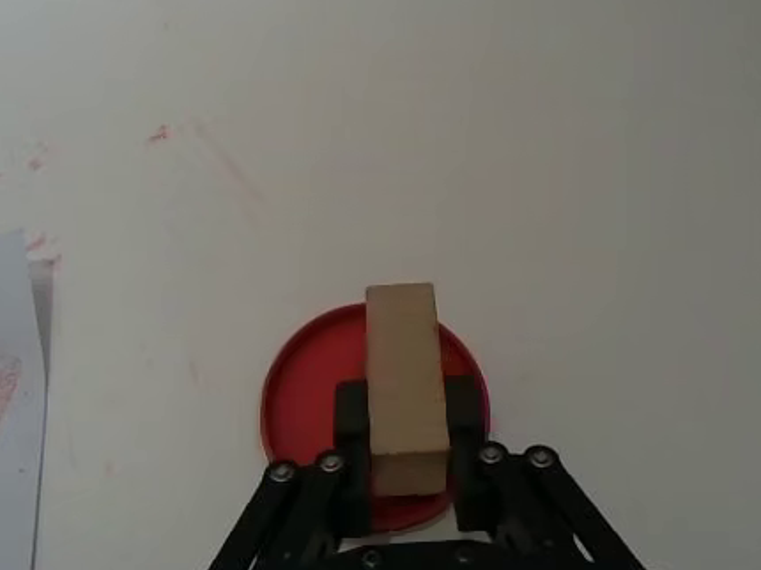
> Can u tell how long the stamp located at <404, 358> is
about 2.0 inches
> width of the stamp located at <404, 358>?
about 0.7 inches
> Please report the distance between the lens and the stamp located at <404, 358>.
about 6.6 inches
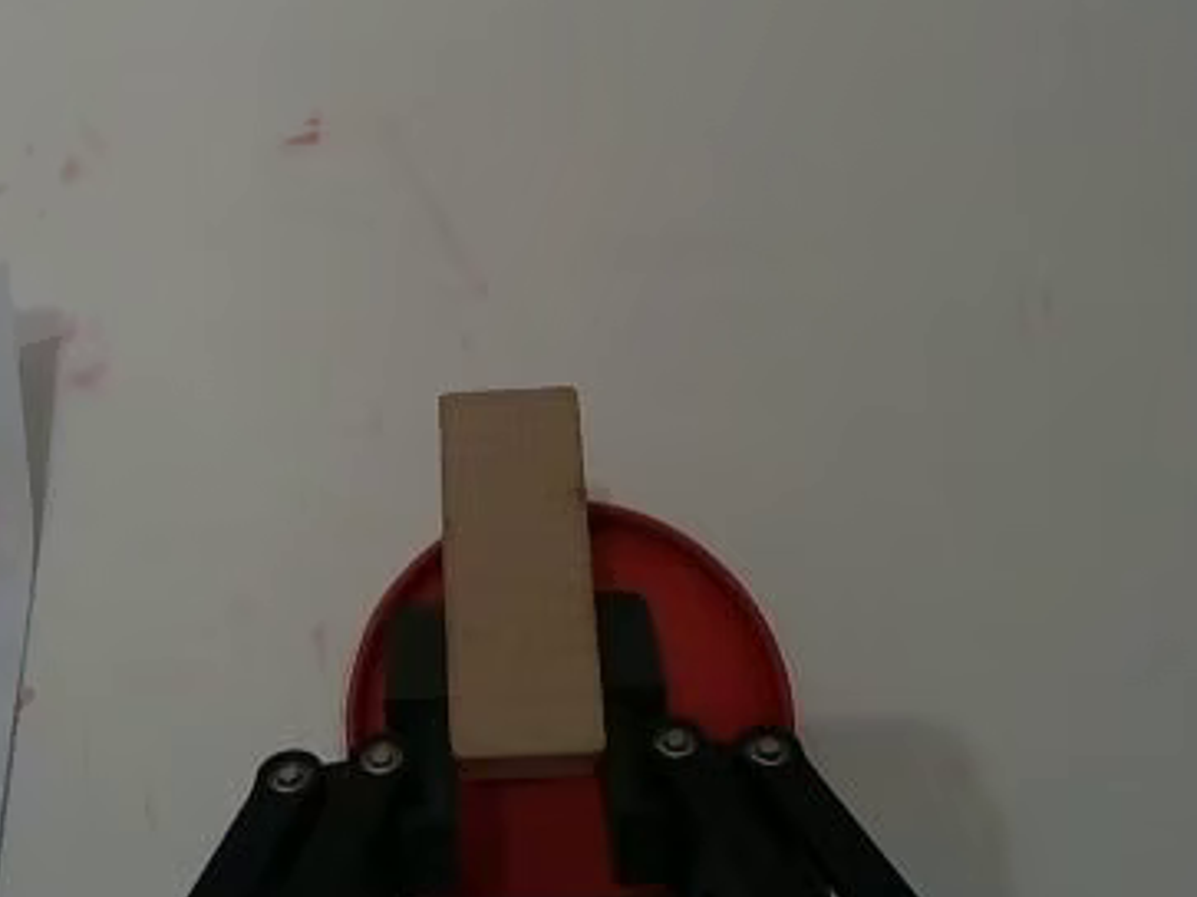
> Please report the distance between the lens and the stamp located at <519, 568>.
about 6.4 inches
